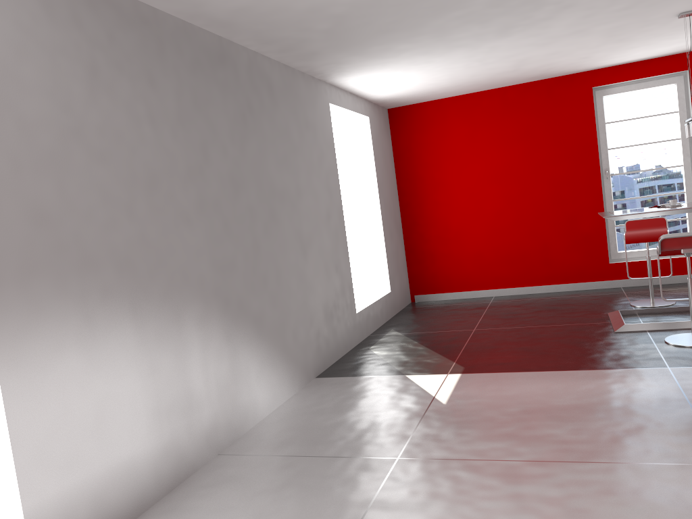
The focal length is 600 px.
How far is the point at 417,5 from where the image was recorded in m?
3.94

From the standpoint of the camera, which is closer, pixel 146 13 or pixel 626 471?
pixel 626 471

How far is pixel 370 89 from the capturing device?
6.49m

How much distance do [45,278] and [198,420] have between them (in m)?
1.29

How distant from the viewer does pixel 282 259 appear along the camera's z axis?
4.59m

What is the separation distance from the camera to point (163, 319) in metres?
3.19

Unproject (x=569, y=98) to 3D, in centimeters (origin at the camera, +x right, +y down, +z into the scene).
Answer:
(267, -193, 717)

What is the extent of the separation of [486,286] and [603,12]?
3.84 metres

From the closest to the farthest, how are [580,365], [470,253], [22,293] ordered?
[22,293] < [580,365] < [470,253]

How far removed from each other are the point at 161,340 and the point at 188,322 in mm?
253

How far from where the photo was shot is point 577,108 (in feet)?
23.4

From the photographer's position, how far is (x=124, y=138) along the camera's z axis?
3.04 metres

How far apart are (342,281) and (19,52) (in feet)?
12.1

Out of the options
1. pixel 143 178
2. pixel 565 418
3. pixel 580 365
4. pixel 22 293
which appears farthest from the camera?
pixel 580 365

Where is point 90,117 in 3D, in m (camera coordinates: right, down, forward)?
(-1.21, -0.67, 2.83)

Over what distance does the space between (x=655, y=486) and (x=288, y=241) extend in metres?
3.01

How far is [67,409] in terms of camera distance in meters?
2.54

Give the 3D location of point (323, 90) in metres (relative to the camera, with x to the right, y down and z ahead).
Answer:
(-0.22, -1.63, 5.76)

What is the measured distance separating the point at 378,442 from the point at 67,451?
5.36ft

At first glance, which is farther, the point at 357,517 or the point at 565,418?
the point at 565,418

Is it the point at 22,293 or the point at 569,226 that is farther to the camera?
the point at 569,226

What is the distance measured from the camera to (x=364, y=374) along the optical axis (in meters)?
4.85

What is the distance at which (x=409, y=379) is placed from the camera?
4.56 m
